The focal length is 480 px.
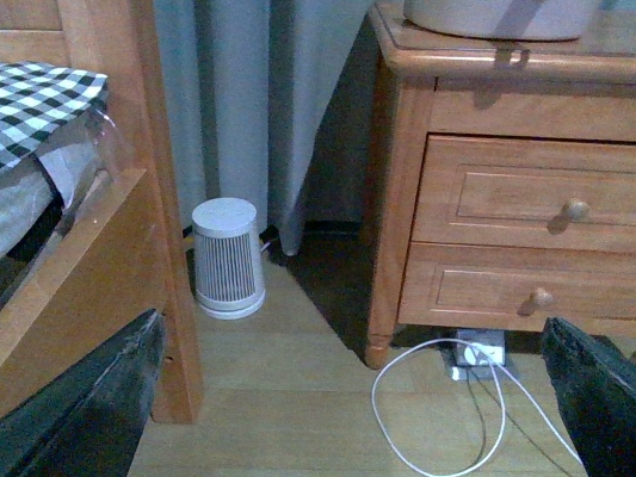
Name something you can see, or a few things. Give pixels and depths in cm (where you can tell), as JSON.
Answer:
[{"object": "small white ribbed fan", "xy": [227, 258], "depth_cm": 81.0}, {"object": "black-and-white checked pillow", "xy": [0, 117], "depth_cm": 31.2}, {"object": "white cable", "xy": [377, 412]}, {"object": "nightstand", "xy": [525, 212], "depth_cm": 59.4}]

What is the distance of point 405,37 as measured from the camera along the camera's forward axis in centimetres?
54.1

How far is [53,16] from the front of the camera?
1.338 ft

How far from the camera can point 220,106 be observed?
33.07 inches

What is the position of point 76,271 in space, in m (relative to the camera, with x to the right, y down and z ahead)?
(-0.165, 0.022, 0.322)

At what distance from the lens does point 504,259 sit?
25.09 inches

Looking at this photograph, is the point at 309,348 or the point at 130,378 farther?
the point at 309,348

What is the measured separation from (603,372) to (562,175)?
1.798 feet

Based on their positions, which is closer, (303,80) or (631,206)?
(631,206)

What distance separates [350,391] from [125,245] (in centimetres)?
47.5

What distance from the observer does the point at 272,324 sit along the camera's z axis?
86.9 centimetres

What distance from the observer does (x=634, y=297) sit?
0.664 m

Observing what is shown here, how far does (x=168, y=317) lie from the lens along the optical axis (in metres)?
0.546

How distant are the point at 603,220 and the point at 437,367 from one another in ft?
1.149

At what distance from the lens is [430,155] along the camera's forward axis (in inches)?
22.06

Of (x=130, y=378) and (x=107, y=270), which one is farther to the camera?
(x=107, y=270)

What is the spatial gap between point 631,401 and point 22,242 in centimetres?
36.8

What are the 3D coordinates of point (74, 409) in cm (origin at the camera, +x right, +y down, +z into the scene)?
(-3.7, 2.6, 7.1)
